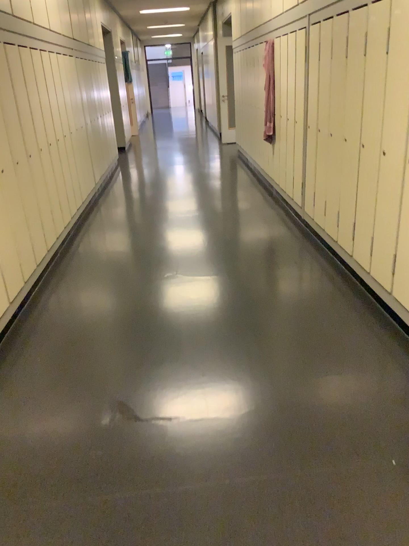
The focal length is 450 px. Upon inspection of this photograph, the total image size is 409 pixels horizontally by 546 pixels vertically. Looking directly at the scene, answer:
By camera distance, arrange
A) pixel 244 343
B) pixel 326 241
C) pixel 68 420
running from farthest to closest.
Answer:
1. pixel 326 241
2. pixel 244 343
3. pixel 68 420

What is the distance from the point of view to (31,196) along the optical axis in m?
3.44

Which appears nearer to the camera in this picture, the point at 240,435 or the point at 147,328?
the point at 240,435

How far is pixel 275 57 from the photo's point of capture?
16.3ft

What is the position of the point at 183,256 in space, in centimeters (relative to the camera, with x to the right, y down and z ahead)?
(-18, -10, 394)

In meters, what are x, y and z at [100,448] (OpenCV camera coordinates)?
(-0.45, 0.78, 1.96)

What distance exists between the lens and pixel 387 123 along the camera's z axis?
250 centimetres

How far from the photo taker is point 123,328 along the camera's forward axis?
2887 mm

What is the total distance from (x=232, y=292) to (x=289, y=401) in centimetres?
120

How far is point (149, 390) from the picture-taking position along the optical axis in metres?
2.30

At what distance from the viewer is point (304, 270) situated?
349 cm

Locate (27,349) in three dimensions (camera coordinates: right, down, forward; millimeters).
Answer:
(-1060, 498, 2732)

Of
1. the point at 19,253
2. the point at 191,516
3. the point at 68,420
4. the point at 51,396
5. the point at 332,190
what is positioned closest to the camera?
the point at 191,516

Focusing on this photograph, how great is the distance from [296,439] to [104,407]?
0.92m

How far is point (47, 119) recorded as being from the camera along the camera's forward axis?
403 centimetres

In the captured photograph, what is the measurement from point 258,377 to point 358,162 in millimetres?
1567

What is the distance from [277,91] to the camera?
4.97 metres

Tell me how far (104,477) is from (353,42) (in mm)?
2824

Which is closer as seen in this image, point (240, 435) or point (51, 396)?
point (240, 435)

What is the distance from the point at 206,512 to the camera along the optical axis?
1644 mm

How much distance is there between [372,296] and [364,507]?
1.66 meters

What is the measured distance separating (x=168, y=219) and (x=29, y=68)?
196 cm
